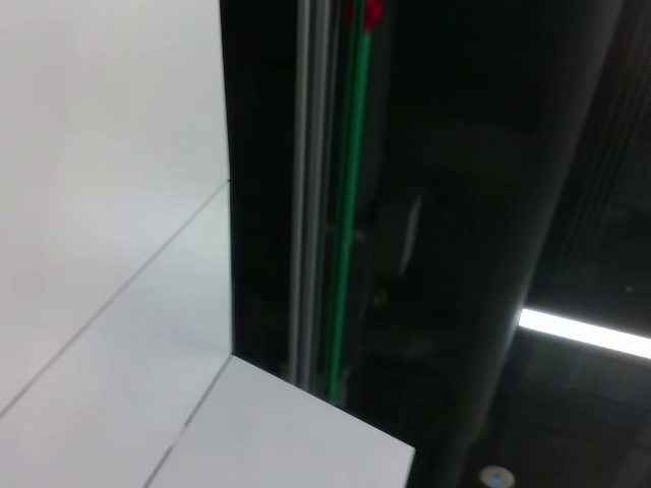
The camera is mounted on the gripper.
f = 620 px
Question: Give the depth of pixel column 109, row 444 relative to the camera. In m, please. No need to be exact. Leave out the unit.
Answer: 0.80

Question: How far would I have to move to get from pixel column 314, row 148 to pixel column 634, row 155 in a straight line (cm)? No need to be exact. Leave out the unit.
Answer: 116

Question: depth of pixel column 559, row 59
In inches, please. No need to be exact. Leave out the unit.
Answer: 84

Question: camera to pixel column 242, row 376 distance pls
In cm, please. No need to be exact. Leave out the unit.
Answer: 118

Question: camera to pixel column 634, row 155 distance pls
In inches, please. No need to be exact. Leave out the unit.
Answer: 90

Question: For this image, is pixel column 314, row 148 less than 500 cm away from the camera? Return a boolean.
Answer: True

